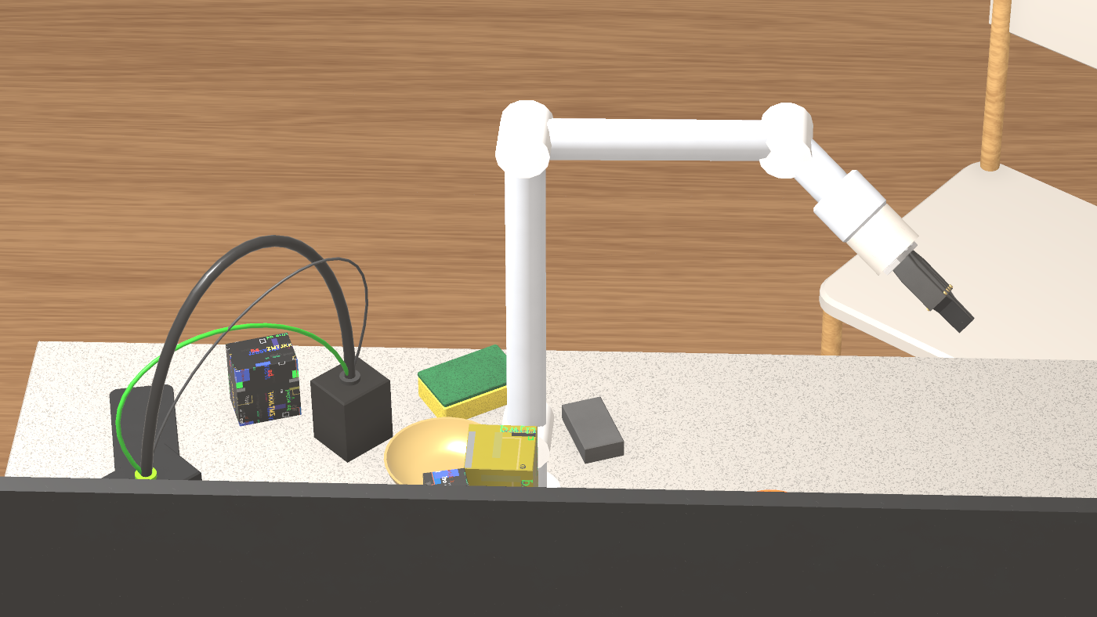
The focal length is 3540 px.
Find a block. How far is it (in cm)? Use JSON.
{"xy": [592, 430], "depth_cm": 393.4}
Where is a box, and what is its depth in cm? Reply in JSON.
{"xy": [263, 379], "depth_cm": 394.9}
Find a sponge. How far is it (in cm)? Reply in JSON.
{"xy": [465, 384], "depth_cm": 398.0}
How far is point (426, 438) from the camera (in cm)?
393.7
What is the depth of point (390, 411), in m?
3.937
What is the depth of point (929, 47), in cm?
615.0
